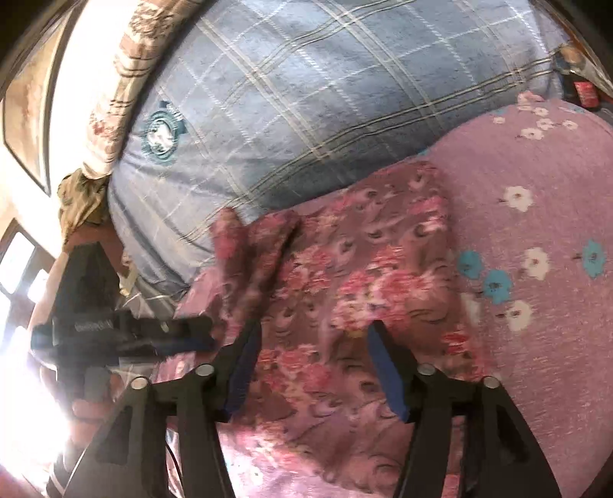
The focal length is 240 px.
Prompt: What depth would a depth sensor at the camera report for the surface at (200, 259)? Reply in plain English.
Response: The distance between the lens and the surface at (200, 259) is 53 centimeters.

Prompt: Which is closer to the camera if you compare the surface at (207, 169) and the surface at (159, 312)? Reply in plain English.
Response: Between the surface at (207, 169) and the surface at (159, 312), the one more in the foreground is the surface at (207, 169).

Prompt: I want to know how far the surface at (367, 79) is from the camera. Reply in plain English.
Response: The surface at (367, 79) is at a depth of 21 centimeters.

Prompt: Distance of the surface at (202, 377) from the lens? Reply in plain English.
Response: The surface at (202, 377) sits 7 centimeters from the camera.

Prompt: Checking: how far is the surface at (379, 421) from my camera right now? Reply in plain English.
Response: The range from the camera to the surface at (379, 421) is 10 centimeters.

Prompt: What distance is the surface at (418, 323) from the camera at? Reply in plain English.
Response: The distance between the lens and the surface at (418, 323) is 11 centimeters.

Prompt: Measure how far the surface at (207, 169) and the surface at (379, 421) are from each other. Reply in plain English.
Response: Measured point to point, the surface at (207, 169) and the surface at (379, 421) are 43 centimeters apart.

